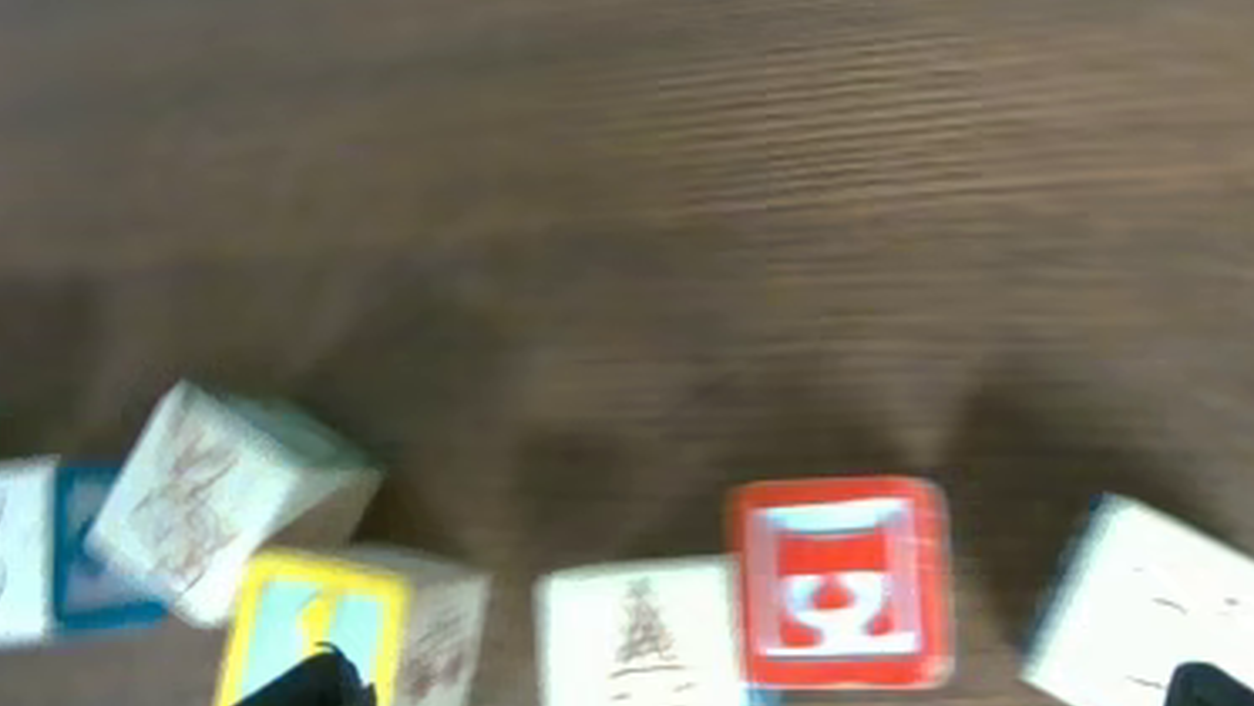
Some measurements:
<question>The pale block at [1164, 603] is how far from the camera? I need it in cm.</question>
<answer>15.3 cm</answer>
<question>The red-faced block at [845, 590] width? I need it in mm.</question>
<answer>30 mm</answer>
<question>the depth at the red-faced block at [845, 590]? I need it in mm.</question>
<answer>161 mm</answer>
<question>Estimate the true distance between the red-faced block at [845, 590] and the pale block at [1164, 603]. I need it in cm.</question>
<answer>4.5 cm</answer>
